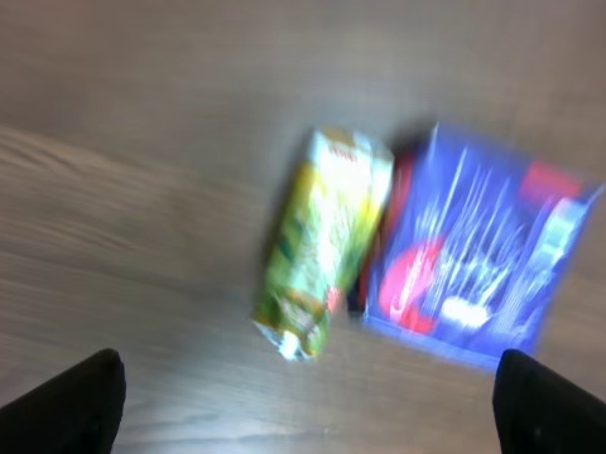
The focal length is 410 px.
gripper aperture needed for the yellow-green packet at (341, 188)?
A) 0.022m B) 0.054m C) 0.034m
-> B
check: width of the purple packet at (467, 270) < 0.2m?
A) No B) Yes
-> B
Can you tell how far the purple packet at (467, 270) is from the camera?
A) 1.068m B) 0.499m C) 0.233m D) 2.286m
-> C
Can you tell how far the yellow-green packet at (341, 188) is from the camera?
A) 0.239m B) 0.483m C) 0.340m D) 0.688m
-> A
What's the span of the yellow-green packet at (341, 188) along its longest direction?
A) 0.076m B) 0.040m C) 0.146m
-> C
